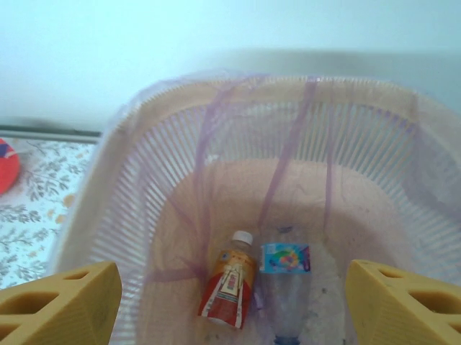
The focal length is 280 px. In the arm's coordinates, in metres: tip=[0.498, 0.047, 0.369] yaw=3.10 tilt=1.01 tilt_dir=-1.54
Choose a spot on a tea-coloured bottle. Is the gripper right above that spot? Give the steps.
Tea-coloured bottle: pixel (230, 284)
Going straight down, the gripper lands at: (260, 326)
Error right in the picture ≈ -0.035 m
Error up in the picture ≈ 0.047 m
Picture right, in the arm's axes = (cos(yaw), sin(yaw)) = (cos(3.10), sin(3.10)) = (-0.999, 0.042)
Picture up, in the arm's axes = (-sin(yaw), cos(yaw)) = (-0.042, -0.999)
Move = error right × picture right + error up × picture up = -0.035 × (-0.999, 0.042) + 0.047 × (-0.042, -0.999) = (0.033, -0.048) m
New position = tip + move = (0.498, 0.047) + (0.033, -0.048) = (0.531, -0.001) m
Distance to move = √(0.033² + (-0.048)²) = 0.058 m
Lined up (within 0.02 m)? 0.058 ≥ 0.02, so no
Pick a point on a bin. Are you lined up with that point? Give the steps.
Bin: pixel (145, 179)
Going straight down, the gripper lands at: (260, 326)
Error right in the picture ≈ -0.083 m
Error up in the picture ≈ 0.098 m
Picture right, in the arm's axes = (cos(yaw), sin(yaw)) = (cos(3.10), sin(3.10)) = (-0.999, 0.042)
Picture up, in the arm's axes = (-sin(yaw), cos(yaw)) = (-0.042, -0.999)
Move = error right × picture right + error up × picture up = -0.083 × (-0.999, 0.042) + 0.098 × (-0.042, -0.999) = (0.079, -0.101) m
New position = tip + move = (0.498, 0.047) + (0.079, -0.101) = (0.577, -0.054) m
Distance to move = √(0.079² + (-0.101)²) = 0.128 m
Lined up (within 0.02 m)? 0.128 ≥ 0.02, so no
